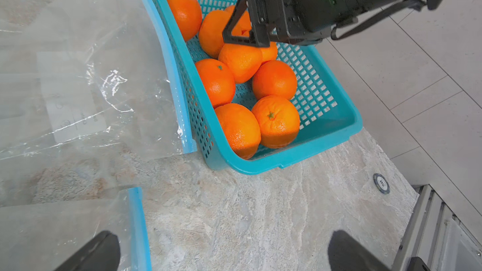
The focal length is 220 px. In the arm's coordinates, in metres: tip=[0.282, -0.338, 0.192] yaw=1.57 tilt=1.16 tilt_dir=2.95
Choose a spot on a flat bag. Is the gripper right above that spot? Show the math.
Flat bag: at (17, 233)
Going straight down, the gripper lands at: (155, 267)
Error right in the image ≈ -0.126 m
Error up in the image ≈ 0.020 m
Image right, in the arm's axes = (cos(yaw), sin(yaw)) = (cos(1.57), sin(1.57)) = (0.001, 1.000)
Image up, in the arm's axes = (-sin(yaw), cos(yaw)) = (-1.000, 0.001)
Move = error right · image right + error up · image up = -0.126 · (0.001, 1.000) + 0.020 · (-1.000, 0.001) = (-0.020, -0.126) m
New position = tip + move = (0.282, -0.338) + (-0.020, -0.126) = (0.262, -0.464) m
Distance to move = √((-0.020)² + (-0.126)²) = 0.128 m
Lined up (within 0.02 m)? 0.128 ≥ 0.02, so no
